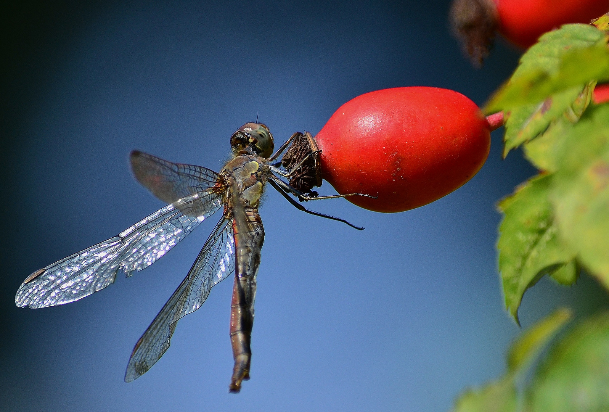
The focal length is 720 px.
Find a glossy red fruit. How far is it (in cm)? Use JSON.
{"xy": [402, 147], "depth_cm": 10.6}
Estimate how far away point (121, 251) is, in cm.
15.7
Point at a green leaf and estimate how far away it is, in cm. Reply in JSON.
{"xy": [528, 241], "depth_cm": 9.1}
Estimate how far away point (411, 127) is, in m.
0.106
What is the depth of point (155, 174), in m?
0.143
